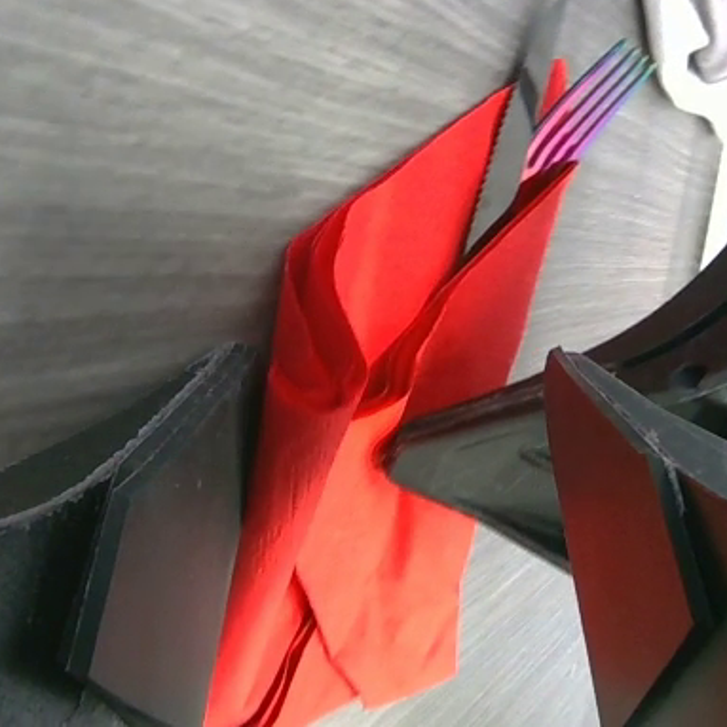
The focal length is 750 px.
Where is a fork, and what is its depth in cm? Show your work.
Pixel: (623, 71)
Opposite edges: (530, 174), (638, 49)
Size in pixels = √((638 - 530)² + (174 - 49)²) = 165 px
True size ≈ 5.4 cm
Distance from the camera = focal length × true size / size in pixels = 750 × 5.4 / 165 = 24.5 cm
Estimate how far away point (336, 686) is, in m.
0.195
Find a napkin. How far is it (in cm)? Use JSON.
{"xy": [395, 333], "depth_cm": 19.7}
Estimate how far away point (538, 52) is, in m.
0.231
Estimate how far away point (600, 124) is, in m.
0.251
